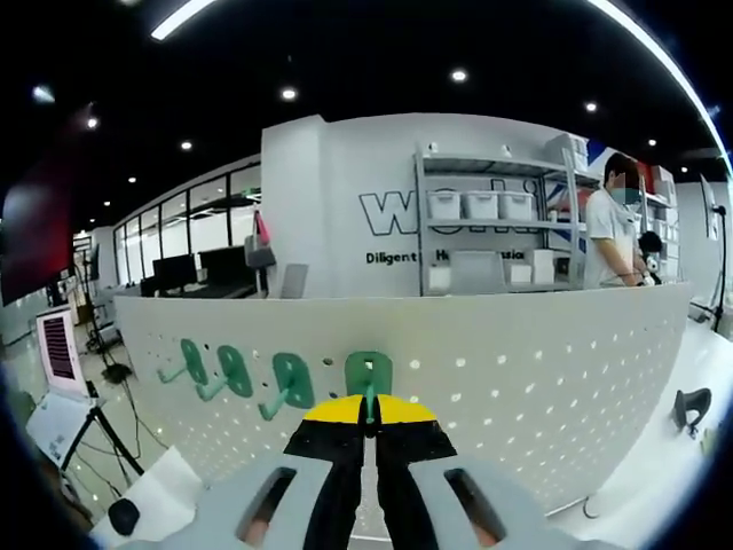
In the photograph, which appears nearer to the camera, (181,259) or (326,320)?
(326,320)

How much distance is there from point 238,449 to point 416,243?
2462 mm

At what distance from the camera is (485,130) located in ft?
6.928

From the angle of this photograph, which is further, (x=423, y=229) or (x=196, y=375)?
(x=423, y=229)

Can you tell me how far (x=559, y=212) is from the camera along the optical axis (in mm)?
1926

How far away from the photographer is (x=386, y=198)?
2429 millimetres

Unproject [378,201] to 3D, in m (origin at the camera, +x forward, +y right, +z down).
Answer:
(2.443, 0.084, -0.865)

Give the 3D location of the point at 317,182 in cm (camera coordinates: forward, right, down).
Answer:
(223.8, -52.7, -100.8)

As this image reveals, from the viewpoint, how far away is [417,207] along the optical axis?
7.903ft

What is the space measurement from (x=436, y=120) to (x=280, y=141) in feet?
5.732

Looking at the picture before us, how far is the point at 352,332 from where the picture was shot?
0.129m

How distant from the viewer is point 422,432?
73 mm

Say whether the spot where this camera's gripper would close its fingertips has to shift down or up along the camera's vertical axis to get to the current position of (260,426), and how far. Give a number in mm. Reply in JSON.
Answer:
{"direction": "down", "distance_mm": 65}

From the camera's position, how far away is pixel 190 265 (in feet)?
7.178

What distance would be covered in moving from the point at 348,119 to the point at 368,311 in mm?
2889

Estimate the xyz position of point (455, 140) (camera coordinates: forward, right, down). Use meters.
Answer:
(2.195, 0.924, -1.562)

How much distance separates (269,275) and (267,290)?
17.1 centimetres

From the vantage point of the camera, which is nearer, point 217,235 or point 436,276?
point 436,276

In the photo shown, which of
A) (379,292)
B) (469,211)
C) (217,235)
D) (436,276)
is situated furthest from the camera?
(217,235)

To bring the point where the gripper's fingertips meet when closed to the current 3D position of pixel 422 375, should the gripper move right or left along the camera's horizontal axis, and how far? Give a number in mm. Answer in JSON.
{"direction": "right", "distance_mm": 18}

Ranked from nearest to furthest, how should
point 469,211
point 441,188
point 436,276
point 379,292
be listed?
1. point 469,211
2. point 436,276
3. point 441,188
4. point 379,292

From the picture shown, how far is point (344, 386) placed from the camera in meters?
0.138

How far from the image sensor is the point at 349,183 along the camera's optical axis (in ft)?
8.023

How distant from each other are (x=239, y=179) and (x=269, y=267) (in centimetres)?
177.7

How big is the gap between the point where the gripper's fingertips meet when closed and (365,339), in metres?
0.028

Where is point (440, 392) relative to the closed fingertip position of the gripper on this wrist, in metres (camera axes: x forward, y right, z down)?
(0.002, 0.030, 0.010)

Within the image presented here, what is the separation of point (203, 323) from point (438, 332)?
6.38 inches
